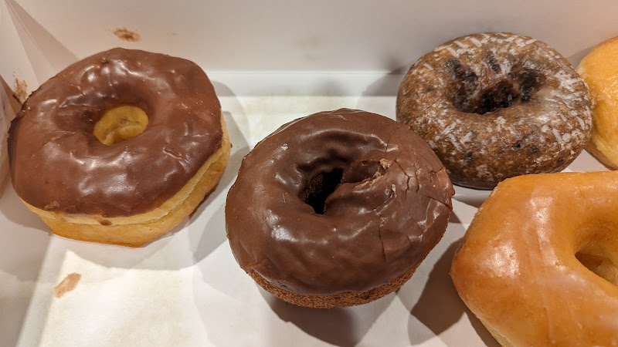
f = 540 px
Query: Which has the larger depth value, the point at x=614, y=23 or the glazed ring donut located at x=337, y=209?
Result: The point at x=614, y=23
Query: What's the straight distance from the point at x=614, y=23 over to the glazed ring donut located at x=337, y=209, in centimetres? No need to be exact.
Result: 18 cm
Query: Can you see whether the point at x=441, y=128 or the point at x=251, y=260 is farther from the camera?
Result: The point at x=441, y=128
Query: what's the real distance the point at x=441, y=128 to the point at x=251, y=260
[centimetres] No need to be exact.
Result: 10 cm
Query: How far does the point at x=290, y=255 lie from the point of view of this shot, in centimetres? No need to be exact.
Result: 19 cm
